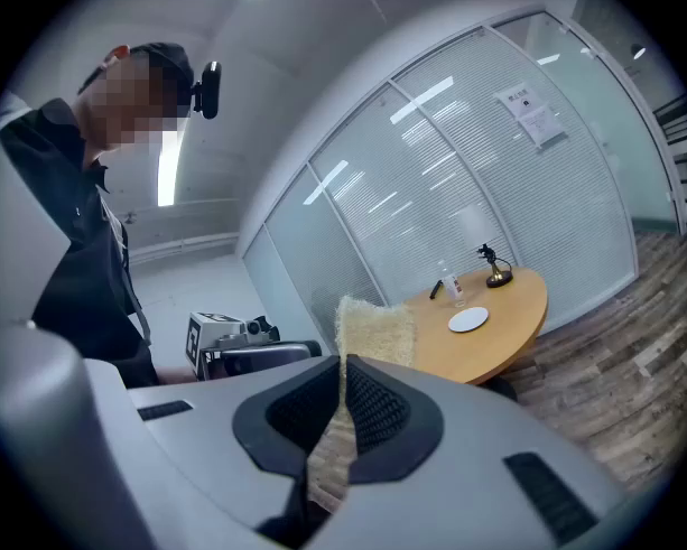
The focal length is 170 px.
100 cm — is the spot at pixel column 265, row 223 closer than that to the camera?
no
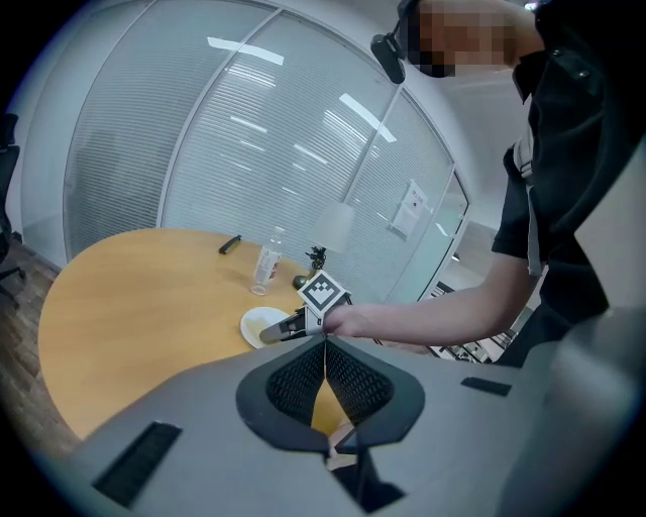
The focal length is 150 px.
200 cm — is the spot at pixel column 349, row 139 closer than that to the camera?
yes
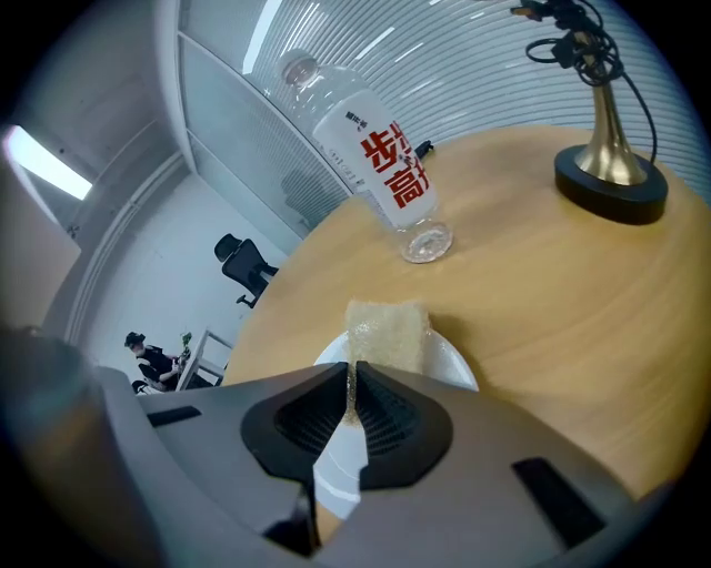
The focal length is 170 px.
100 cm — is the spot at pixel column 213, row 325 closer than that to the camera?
no
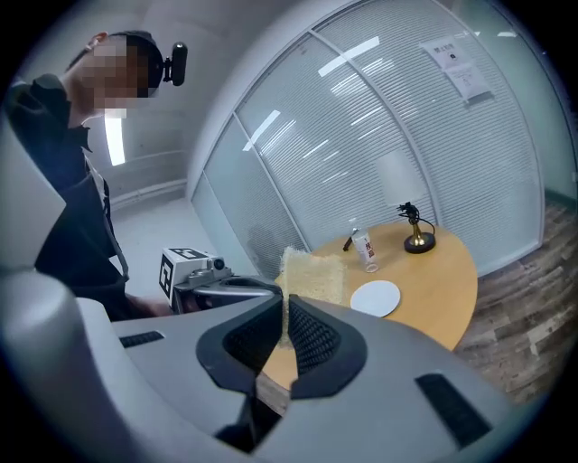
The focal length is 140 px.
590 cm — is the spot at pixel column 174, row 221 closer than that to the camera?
yes
